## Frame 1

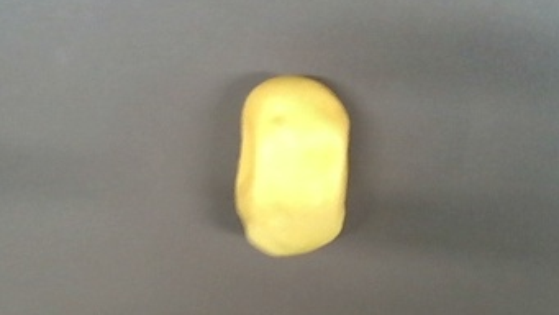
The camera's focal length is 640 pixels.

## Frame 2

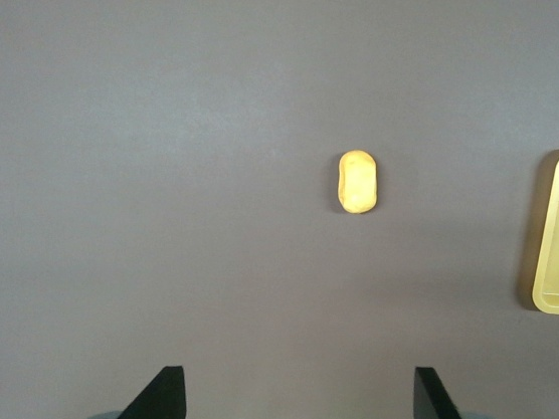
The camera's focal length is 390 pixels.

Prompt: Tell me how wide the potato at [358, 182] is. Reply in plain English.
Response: It's about 6 centimetres across.

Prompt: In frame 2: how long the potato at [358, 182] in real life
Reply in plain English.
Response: About 9 centimetres.

